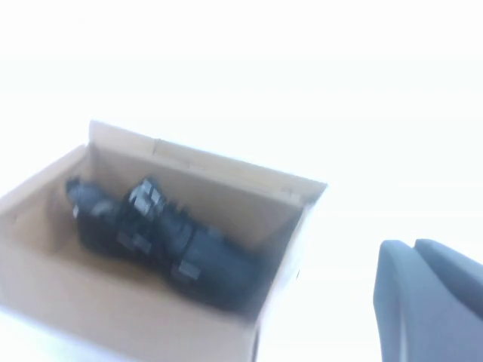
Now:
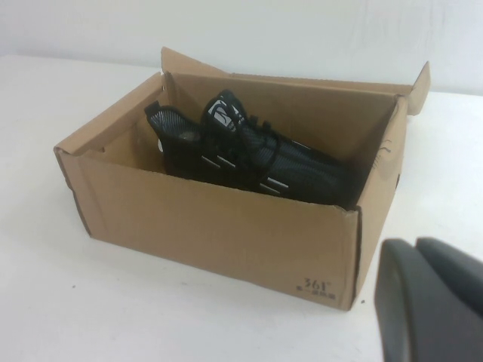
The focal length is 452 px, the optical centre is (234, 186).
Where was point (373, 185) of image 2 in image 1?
[272, 302]
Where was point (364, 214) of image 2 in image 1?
[262, 331]
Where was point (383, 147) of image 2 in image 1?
[286, 259]
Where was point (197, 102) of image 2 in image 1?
[119, 173]
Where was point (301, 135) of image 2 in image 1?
[216, 221]
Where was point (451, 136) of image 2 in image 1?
[347, 232]
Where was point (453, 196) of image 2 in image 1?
[342, 294]
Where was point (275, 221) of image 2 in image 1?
[180, 327]
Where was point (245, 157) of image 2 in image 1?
[160, 243]
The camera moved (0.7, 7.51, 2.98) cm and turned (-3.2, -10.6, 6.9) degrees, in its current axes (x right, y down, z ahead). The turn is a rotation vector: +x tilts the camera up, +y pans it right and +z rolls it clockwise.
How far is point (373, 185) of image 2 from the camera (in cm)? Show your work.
In image 1: (272, 302)
Lens distortion: small
Without the rotation = (272, 302) rotated by (3.2, 10.6, -6.9) degrees = (370, 268)
Disparity in y = 268 - 185 = 83 px
Pixels from centre = 268 - 186 = 82 px
Depth = (focal length * move down - pixels from centre * move ahead) / disparity = (452 * 7.51 - 82 * 2.98) / 83 = (3394.52 - 244.36) / 83 = 3150.16 / 83 = 38.0 cm
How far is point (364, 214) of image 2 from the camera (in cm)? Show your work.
In image 1: (262, 331)
Lens distortion: small
Without the rotation = (262, 331) rotated by (3.2, 10.6, -6.9) degrees = (363, 298)
Disparity in y = 298 - 214 = 84 px
Pixels from centre = 298 - 186 = 112 px
Depth = (focal length * move down - pixels from centre * move ahead) / disparity = (452 * 7.51 - 112 * 2.98) / 84 = (3394.52 - 333.76) / 84 = 3060.76 / 84 = 36.4 cm
